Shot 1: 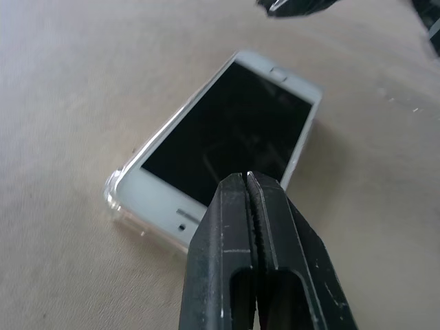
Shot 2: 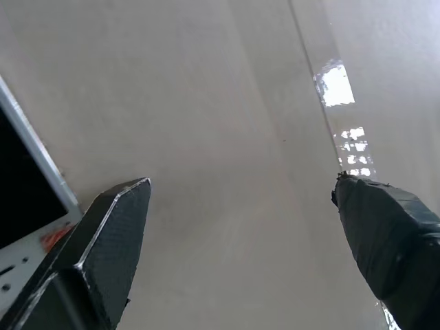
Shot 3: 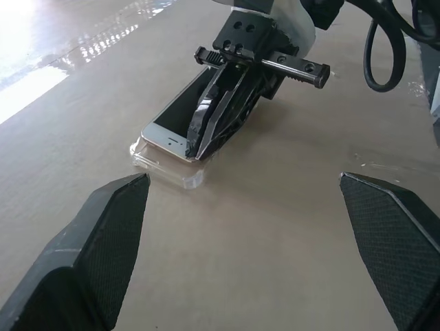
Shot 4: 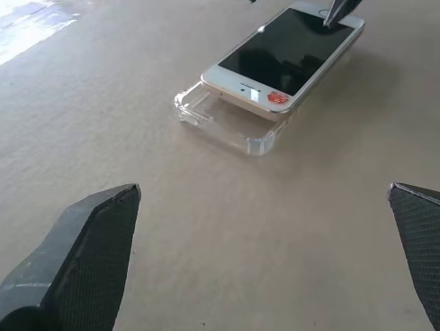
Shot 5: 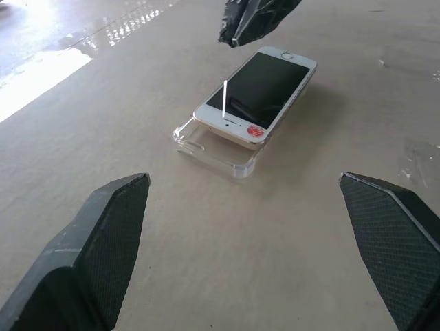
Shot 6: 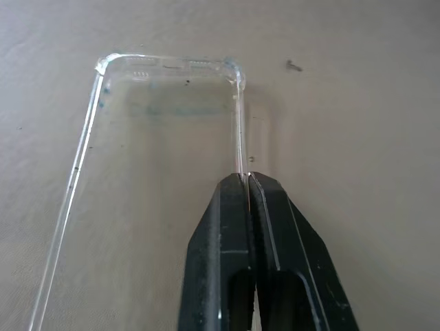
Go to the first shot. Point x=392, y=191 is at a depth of 15.4 centimeters.
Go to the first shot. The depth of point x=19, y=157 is 10.3 centimeters.
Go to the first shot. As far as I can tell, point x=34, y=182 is 10.0 centimeters from the camera.
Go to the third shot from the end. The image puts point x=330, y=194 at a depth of 16.2 centimeters.
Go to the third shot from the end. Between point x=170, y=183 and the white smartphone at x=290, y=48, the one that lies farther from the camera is the white smartphone at x=290, y=48.
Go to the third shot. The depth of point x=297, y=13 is 18.4 centimeters.
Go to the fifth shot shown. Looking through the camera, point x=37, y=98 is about 22.2 centimeters away.
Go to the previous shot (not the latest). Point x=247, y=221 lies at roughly 15.5 centimeters from the camera.
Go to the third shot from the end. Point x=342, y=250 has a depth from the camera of 14.2 centimeters.
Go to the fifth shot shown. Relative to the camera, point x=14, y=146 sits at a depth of 18.7 centimeters.
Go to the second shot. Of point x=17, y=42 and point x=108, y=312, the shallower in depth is point x=108, y=312.
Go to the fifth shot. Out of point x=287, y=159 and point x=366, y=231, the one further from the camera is point x=287, y=159.
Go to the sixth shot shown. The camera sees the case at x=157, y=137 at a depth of 11.2 centimeters.
